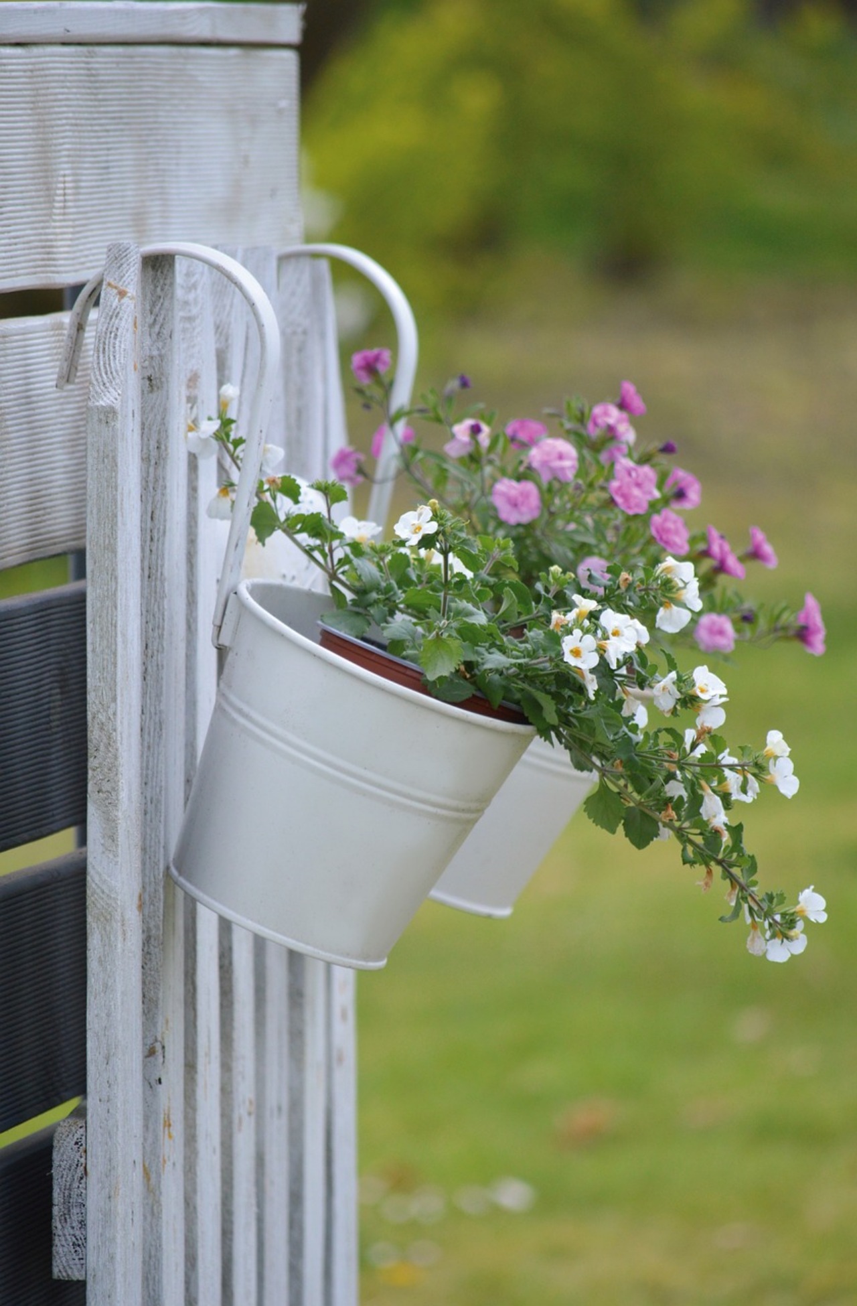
From end to end, how long is the planter handle near column 256, row 402? -> Roughly 17.8 cm.
Give me a length estimate for the white metal hanging planter near column 319, row 753. -> Roughly 32.5 cm.
What's the physical length of the white bucket rim near column 362, row 672? -> Roughly 14.0 cm.
would the white metal hanging planter near column 319, row 753 be more than 7.6 cm across
(Y/N) -> Y.
I'm about to grab the planter handle near column 256, row 402. How wide is it? -> Roughly 9.5 cm.
